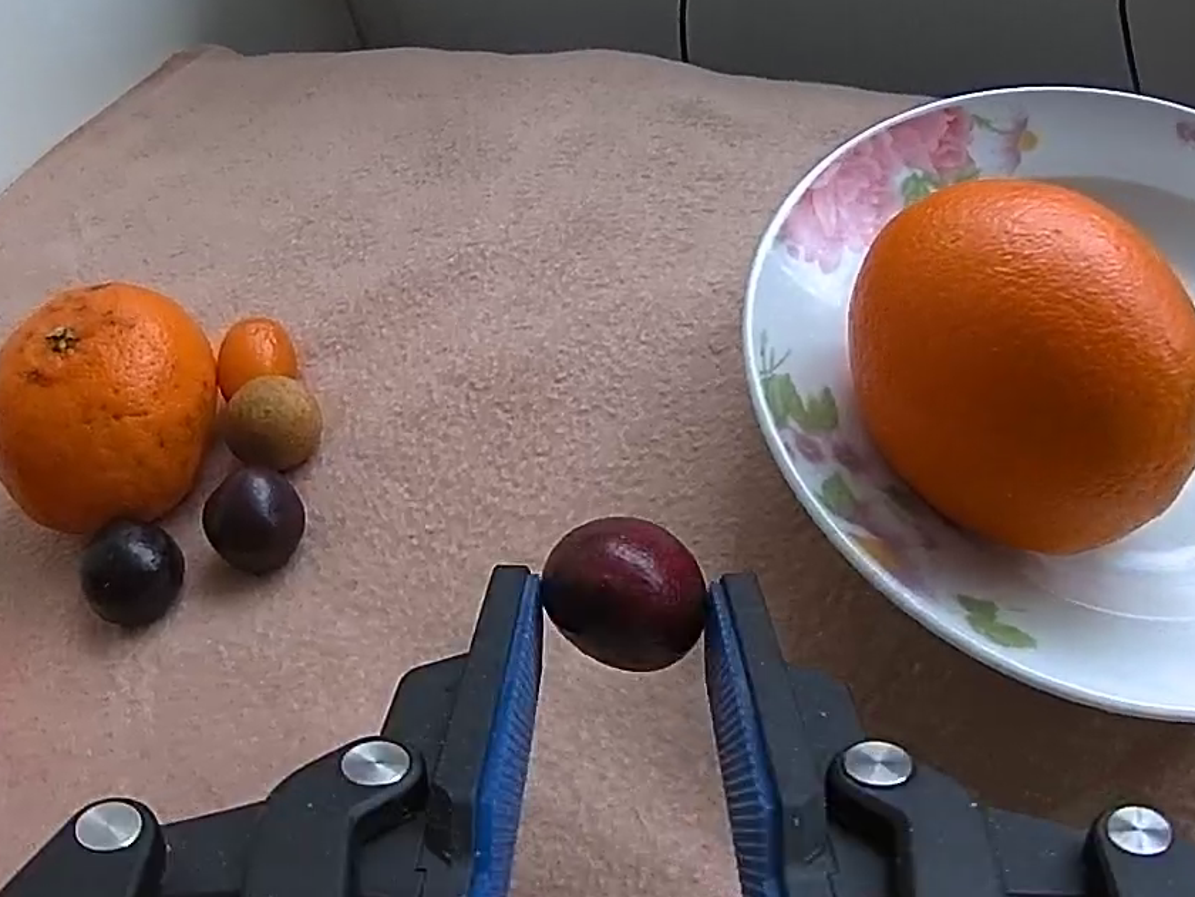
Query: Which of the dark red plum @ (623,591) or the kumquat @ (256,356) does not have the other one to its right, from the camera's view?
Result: the dark red plum
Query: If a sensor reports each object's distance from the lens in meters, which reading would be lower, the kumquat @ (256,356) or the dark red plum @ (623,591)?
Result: the dark red plum
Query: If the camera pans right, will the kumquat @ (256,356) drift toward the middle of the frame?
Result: no
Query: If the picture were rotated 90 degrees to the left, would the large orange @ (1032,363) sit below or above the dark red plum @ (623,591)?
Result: above
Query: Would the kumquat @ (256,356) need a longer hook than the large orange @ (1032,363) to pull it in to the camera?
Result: yes
